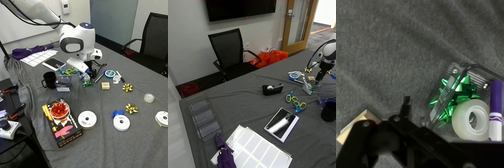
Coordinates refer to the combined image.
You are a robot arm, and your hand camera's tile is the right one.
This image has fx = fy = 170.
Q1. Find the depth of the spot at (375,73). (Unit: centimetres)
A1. Its depth is about 23.0 cm.

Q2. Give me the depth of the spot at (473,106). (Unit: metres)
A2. Somewhere near 0.219 m.

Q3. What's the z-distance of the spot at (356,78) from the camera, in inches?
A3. That's 9.1 in.

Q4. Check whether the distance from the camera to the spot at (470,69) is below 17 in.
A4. Yes.

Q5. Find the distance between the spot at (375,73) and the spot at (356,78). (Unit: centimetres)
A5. It comes to 2.5 cm.

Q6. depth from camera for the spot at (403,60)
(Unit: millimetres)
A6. The camera is 226 mm from the spot at (403,60).

